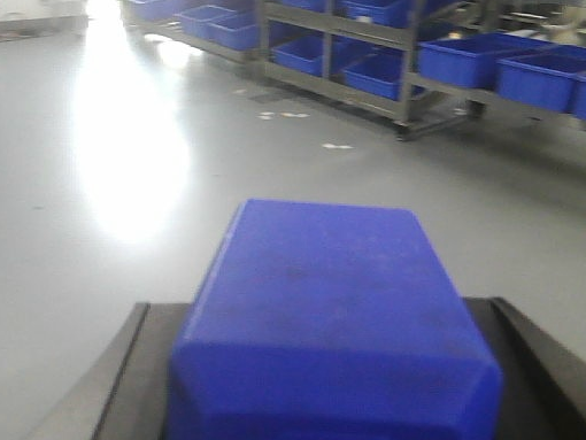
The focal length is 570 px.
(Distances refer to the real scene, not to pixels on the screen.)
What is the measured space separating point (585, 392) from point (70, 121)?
11.376ft

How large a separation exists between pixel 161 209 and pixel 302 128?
1.22m

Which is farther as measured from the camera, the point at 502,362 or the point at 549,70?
the point at 549,70

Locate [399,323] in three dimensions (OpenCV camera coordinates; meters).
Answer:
(0.016, 0.016, 0.086)

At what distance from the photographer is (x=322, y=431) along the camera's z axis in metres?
0.07

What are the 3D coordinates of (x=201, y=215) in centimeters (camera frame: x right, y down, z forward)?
(-36.4, -2.0, 227.9)

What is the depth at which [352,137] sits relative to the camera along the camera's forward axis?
312.0 cm

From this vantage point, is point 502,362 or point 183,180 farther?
point 183,180

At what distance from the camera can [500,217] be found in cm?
228.9

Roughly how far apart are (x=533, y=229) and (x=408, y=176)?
0.65 meters

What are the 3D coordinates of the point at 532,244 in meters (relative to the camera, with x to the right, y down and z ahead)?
(0.899, 0.091, 2.104)

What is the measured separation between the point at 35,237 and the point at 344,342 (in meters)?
2.23

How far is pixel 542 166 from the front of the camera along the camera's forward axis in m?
2.78

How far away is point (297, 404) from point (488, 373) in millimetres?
26

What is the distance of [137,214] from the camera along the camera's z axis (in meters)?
2.28

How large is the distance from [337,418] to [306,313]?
19 millimetres

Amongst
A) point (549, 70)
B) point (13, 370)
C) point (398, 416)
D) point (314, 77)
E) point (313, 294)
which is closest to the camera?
point (398, 416)

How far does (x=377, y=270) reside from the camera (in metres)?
0.10

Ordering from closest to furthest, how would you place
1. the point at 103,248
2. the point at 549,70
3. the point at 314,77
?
1. the point at 103,248
2. the point at 549,70
3. the point at 314,77

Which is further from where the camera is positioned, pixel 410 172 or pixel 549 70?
pixel 410 172

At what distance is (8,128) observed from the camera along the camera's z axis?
3127mm

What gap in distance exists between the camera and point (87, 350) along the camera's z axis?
1.59m

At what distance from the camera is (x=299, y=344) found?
0.08 meters
